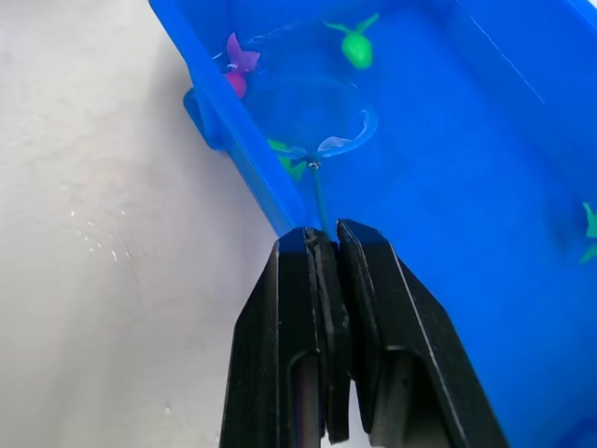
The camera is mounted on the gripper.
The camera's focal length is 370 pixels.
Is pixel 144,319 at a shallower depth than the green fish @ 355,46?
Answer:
Yep.
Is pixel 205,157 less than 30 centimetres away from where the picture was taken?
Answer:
Yep.
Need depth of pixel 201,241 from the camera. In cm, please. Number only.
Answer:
19.0
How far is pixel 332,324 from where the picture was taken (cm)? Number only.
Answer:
6.2
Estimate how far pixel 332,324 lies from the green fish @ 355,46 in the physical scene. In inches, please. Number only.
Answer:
7.6
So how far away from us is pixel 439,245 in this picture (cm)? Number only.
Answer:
19.5
